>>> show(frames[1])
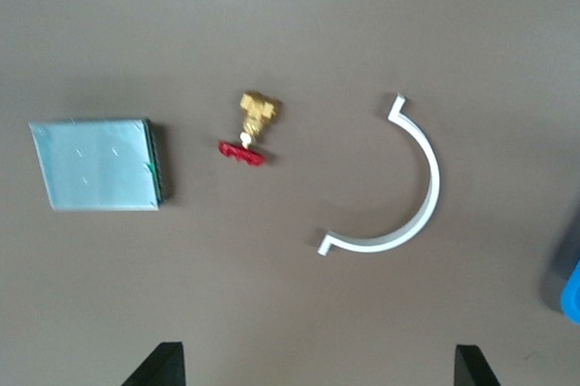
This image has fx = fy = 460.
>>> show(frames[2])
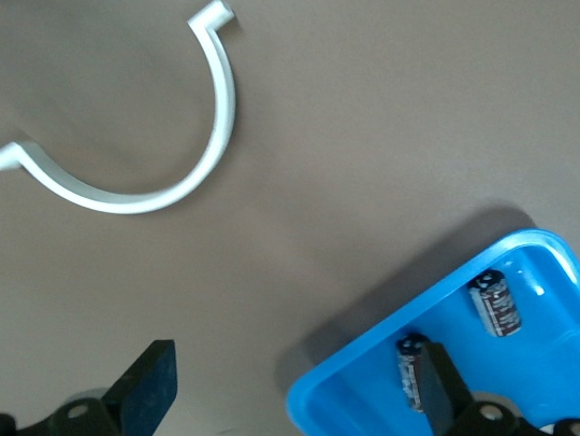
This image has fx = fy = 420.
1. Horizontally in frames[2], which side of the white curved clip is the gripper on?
Right.
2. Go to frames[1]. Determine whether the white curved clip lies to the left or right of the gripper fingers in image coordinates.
Right.
